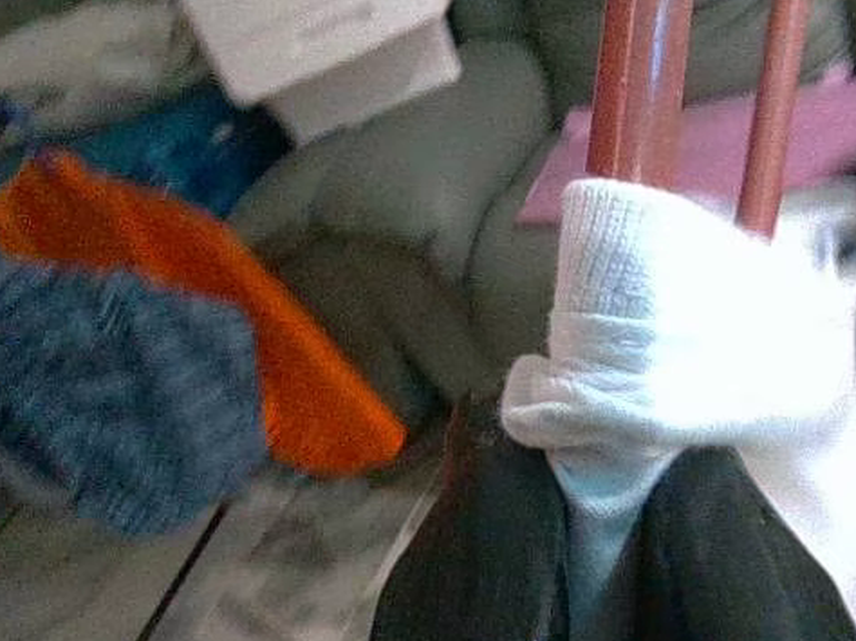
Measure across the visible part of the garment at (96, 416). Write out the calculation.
Real size ~ 27.7 cm
Opposite edges: (80, 514), (120, 273)
Size in the image = sqrt((120 - 80)**2 + (514 - 273)**2) = 244 px
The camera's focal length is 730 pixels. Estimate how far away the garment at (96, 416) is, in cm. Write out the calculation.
Distance from the camera = focal length * real size / size in the image = 730 * 27.7 / 244 = 82.9 cm
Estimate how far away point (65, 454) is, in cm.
79.8
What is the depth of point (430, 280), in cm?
103.0
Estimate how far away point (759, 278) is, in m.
0.07
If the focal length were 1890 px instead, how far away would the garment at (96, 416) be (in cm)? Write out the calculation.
Distance from the camera = focal length * real size / size in the image = 1890 * 27.7 / 244 = 214.6 cm
